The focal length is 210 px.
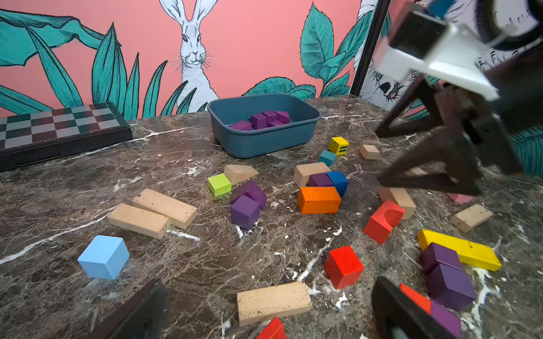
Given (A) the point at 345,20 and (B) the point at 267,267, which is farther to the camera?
(A) the point at 345,20

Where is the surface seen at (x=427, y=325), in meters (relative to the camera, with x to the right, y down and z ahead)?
(0.049, 0.046, 0.067)

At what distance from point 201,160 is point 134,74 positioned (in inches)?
11.19

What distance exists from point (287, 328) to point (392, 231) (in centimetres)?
21.3

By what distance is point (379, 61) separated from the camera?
0.168 metres

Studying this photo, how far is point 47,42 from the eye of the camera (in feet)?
1.306

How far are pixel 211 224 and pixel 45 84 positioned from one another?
0.465 meters

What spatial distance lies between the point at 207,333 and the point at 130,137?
0.380 meters

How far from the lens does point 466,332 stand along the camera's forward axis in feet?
0.747

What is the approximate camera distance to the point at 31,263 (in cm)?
22.5

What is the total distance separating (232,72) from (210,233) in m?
0.473

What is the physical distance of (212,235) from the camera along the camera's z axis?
28.2 centimetres

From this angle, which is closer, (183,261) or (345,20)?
(183,261)

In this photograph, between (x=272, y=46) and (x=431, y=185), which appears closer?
(x=431, y=185)

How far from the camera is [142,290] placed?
0.271ft

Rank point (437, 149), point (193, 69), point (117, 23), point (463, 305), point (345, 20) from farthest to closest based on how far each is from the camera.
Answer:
point (345, 20) → point (193, 69) → point (117, 23) → point (463, 305) → point (437, 149)

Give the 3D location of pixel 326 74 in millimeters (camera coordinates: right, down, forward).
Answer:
(201, -328, 781)

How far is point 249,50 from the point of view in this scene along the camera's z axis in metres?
0.600

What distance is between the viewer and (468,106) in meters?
0.169

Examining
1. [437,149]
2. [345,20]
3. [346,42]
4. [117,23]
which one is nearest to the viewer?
[437,149]

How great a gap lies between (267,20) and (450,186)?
0.587 metres

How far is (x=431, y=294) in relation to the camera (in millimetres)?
253

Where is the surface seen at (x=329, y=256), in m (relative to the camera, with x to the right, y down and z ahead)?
(0.068, 0.096, 0.252)
